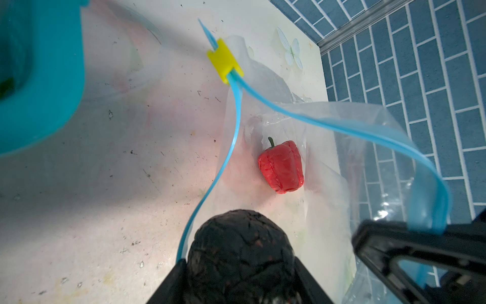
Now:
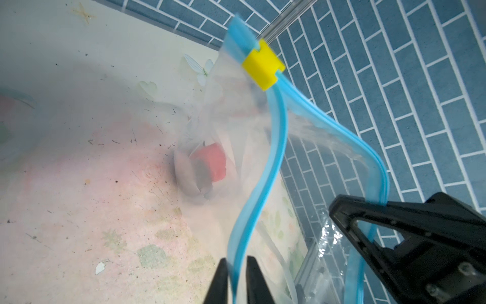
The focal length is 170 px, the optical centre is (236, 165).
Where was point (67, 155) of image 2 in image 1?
[181, 100]
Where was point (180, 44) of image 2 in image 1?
[275, 15]
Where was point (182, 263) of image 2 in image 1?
hidden
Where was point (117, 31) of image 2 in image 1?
out of view
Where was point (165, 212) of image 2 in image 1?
[249, 187]
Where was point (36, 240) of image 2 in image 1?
[150, 179]
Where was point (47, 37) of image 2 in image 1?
out of view
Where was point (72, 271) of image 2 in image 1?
[172, 222]
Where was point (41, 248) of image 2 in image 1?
[151, 189]
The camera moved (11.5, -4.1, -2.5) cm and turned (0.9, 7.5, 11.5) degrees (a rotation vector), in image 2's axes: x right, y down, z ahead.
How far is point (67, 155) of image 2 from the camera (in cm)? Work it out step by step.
Match in image 1: (181, 100)
Lens distortion: small
Without the rotation = (181, 100) rotated by (-0.9, -7.5, -11.5) degrees = (143, 115)
Parallax in x = 143 − 67 = 76 px
Pixels from centre = 143 − 236 = -93 px
Depth = (focal length × move right − pixels from centre × move ahead) ÷ parallax = (170 × 11.5 − (-93) × (-2.5)) ÷ 76 = (1955 − 232.5) ÷ 76 = 1722.5 ÷ 76 = 22.7 cm
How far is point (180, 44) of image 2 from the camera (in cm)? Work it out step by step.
Match in image 1: (275, 15)
Lens distortion: small, but non-square pixels can throw off triangulation
Depth ≈ 43.4 cm
